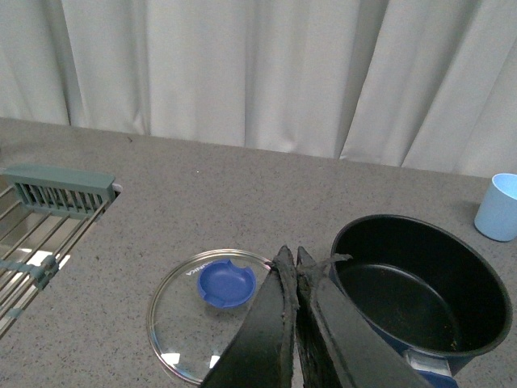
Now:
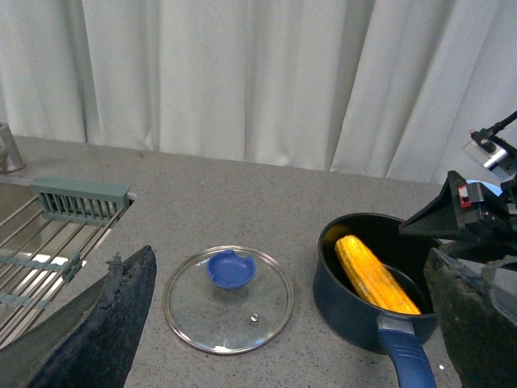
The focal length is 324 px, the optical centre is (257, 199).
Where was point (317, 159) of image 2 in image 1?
[325, 145]
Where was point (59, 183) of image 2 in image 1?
[36, 172]
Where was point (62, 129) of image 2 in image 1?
[42, 110]
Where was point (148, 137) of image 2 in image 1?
[138, 119]
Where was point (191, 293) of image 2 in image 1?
[180, 308]
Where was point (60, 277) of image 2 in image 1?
[33, 284]
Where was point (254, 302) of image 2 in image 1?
hidden
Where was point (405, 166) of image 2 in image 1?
[424, 155]
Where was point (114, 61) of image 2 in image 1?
[95, 31]
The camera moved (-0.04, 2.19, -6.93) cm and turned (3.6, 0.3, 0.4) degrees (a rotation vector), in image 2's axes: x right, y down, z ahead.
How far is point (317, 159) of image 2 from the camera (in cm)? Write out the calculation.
Match in image 1: (325, 145)
Lens distortion: small
Corrected for the turn = (325, 145) rotated by (-3.6, -0.3, -0.4) degrees = (322, 165)
Parallax in y = 165 - 159 = 6 px, too small to triangulate
Depth: about 71.0 cm
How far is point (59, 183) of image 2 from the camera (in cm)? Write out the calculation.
Match in image 1: (36, 172)
Lens distortion: small
Corrected for the turn = (36, 172) rotated by (-3.6, -0.3, -0.4) degrees = (34, 194)
Parallax in x = 34 - 59 = -25 px
Pixels from centre = 34 - 257 = -223 px
Depth = (focal length * move right - pixels from centre * move ahead) / parallax = (324 * (-0.04) - (-223) * (-6.93)) / (-25) = (-12.96 - 1545.39) / (-25) = -1558.35 / (-25) = 62.3 cm
